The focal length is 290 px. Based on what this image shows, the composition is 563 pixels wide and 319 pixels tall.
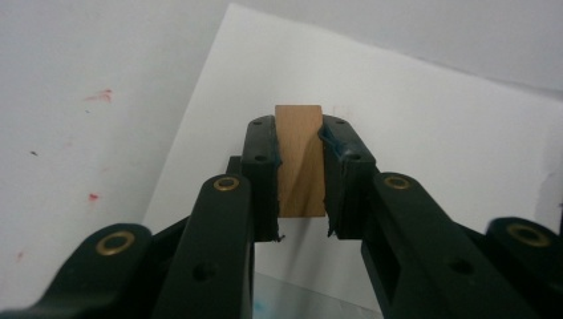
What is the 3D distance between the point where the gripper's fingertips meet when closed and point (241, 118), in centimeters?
2.9

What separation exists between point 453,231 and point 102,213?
0.399ft

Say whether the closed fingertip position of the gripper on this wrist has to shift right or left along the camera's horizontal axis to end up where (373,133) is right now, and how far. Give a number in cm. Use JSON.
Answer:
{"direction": "right", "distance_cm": 3.4}

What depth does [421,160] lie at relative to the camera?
0.393ft

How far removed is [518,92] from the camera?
12.5 cm

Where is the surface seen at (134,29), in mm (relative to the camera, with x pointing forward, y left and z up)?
(130, 67, 59)

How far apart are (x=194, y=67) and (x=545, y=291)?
131 mm

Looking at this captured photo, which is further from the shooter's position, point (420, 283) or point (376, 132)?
point (376, 132)

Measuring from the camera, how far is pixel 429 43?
0.129m

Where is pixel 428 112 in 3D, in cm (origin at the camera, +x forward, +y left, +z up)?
(12.3, -6.3, 2.0)

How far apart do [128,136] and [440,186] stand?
0.132 meters

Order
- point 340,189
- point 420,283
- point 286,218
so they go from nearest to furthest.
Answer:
point 420,283
point 340,189
point 286,218

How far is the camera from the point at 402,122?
0.122 meters

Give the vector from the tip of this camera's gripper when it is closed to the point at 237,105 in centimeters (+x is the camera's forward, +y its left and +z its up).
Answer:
(1.6, 2.4, 1.8)

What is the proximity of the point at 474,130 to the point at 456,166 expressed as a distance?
1.8cm

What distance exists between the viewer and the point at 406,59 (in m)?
0.127

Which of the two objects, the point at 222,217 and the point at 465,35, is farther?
the point at 465,35

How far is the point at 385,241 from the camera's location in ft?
0.248

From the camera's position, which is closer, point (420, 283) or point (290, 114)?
point (420, 283)

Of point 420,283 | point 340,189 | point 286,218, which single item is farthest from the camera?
point 286,218

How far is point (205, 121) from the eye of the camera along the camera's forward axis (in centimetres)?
12.2

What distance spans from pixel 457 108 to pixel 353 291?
0.290 ft

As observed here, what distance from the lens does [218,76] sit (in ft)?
0.413

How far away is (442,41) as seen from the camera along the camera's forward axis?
129mm

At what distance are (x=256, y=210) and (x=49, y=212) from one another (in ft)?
0.301

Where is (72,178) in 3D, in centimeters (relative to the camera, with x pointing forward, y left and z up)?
(11.8, 8.6, -0.8)

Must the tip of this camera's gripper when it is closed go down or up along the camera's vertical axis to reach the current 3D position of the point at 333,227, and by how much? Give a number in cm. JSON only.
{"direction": "down", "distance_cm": 2.6}
